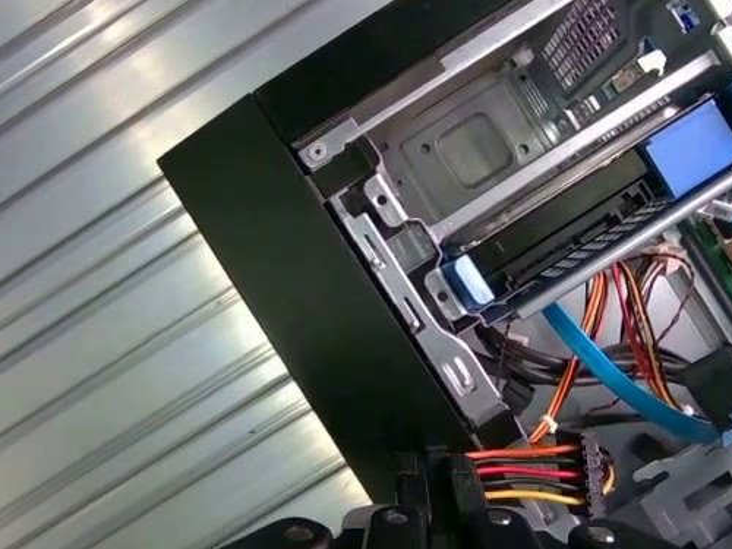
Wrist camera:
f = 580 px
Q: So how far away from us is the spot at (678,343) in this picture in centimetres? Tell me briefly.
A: Around 32.4 cm.
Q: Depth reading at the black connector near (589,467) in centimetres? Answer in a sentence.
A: It's roughly 16.8 cm from the lens.
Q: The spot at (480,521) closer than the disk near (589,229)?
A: Yes
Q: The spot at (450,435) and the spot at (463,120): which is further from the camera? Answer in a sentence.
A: That's the spot at (463,120).
